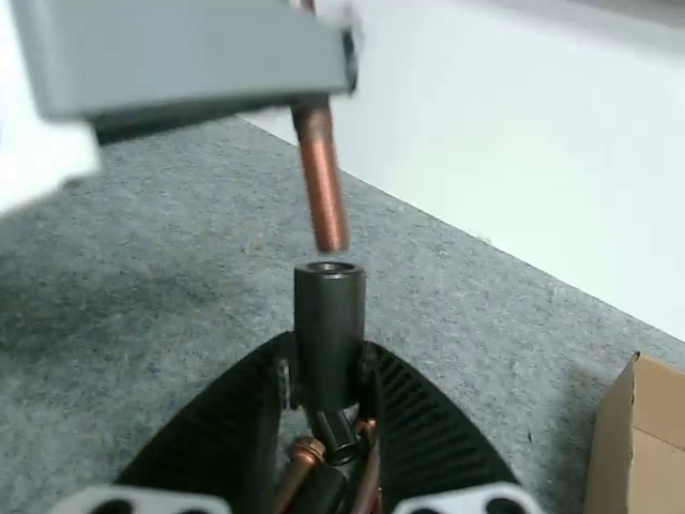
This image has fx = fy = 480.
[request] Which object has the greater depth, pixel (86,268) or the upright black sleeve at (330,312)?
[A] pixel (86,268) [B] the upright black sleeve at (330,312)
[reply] [A]
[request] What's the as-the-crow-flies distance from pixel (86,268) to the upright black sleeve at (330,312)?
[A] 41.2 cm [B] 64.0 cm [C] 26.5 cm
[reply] [C]
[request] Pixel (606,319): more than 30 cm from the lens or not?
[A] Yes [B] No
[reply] [A]
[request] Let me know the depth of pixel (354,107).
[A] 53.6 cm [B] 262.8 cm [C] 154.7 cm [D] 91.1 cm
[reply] [A]
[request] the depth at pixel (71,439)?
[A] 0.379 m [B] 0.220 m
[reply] [B]
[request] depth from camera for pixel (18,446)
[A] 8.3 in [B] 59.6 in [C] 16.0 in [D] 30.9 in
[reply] [A]
